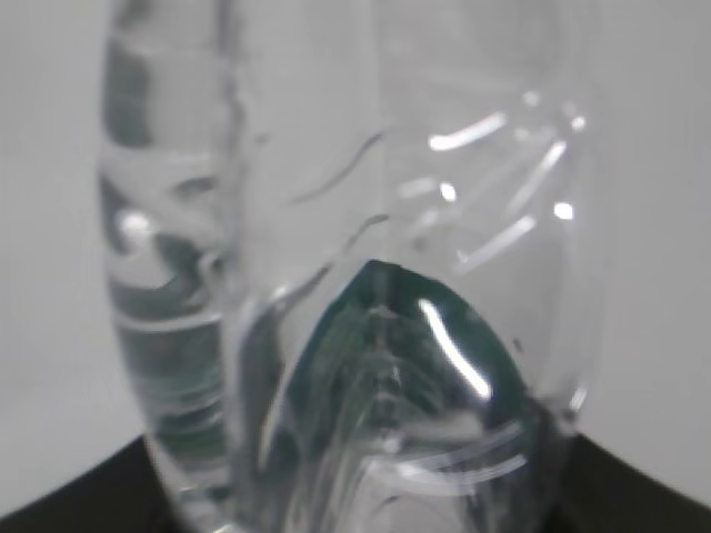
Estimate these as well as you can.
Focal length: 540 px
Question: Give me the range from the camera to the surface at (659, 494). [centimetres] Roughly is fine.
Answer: about 7 cm

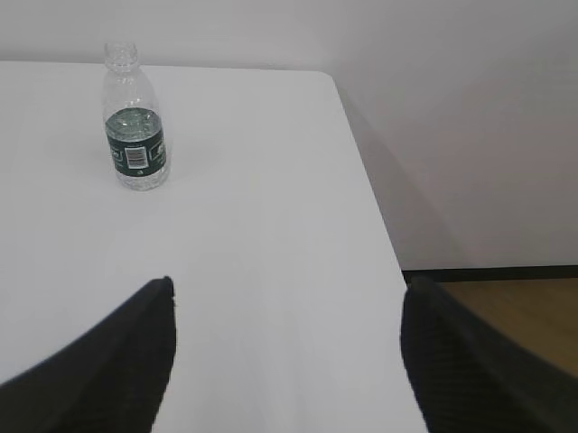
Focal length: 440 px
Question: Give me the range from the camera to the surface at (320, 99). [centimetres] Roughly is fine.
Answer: about 71 cm

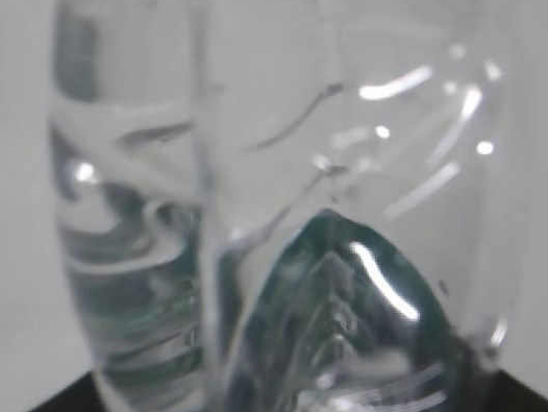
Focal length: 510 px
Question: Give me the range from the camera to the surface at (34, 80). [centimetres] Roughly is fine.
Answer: about 30 cm

